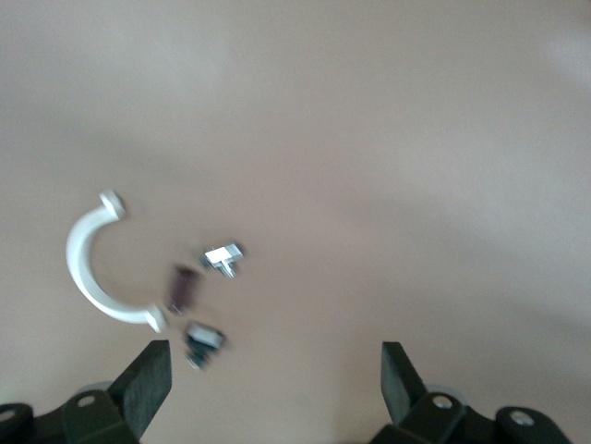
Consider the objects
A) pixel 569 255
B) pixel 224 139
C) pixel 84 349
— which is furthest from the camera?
pixel 84 349

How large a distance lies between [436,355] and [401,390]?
1.564ft

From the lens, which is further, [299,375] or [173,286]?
[299,375]

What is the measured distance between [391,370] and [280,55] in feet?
1.340

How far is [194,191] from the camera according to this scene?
0.483 metres

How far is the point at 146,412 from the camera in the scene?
0.427 feet

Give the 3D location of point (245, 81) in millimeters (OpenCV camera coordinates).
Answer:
(-67, -180, 447)

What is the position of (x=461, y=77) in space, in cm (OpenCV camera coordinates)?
(20.3, -18.5, 44.2)

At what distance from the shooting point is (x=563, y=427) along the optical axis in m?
0.568

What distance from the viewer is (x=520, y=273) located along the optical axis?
1.658 ft

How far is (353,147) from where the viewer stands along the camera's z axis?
465 mm

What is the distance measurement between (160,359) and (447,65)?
0.458 m

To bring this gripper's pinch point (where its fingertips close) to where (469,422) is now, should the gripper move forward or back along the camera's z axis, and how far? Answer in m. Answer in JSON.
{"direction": "back", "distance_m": 0.063}

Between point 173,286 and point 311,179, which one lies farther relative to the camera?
point 173,286

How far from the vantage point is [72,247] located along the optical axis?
0.492 m

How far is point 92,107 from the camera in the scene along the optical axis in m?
0.458

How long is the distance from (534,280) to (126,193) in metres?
0.585

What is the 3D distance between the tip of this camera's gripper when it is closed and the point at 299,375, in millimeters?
422

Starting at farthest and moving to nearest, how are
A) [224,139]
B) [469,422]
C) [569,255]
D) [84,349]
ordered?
[84,349], [569,255], [224,139], [469,422]

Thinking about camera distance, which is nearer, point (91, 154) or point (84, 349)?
point (91, 154)

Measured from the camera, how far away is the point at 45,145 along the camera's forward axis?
0.470 meters

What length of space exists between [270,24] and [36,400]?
0.666 m

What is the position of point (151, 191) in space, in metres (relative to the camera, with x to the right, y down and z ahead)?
(-0.198, -0.047, 0.483)

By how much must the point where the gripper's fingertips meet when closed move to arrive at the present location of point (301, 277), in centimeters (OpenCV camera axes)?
(1.5, 1.0, 34.6)

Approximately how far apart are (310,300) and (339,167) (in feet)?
0.633

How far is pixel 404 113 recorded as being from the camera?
17.87 inches

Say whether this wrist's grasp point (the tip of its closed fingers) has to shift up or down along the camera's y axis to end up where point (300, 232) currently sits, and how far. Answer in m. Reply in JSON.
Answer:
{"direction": "up", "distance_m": 0.053}
